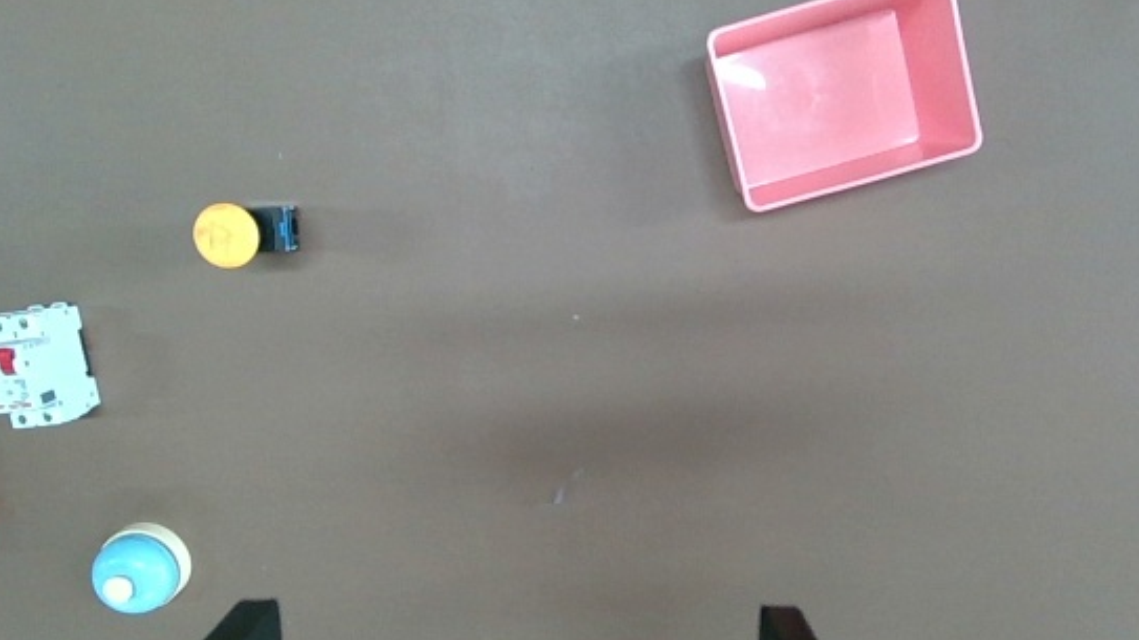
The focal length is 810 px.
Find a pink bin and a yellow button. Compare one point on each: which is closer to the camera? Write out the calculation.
Pink bin: at (844, 91), depth ~ 53.9 cm
Yellow button: at (225, 227), depth ~ 48.0 cm
Compare the depths: 48.0 < 53.9
Closer: yellow button
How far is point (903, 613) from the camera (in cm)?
61.9
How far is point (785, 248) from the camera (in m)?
0.56
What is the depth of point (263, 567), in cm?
61.5
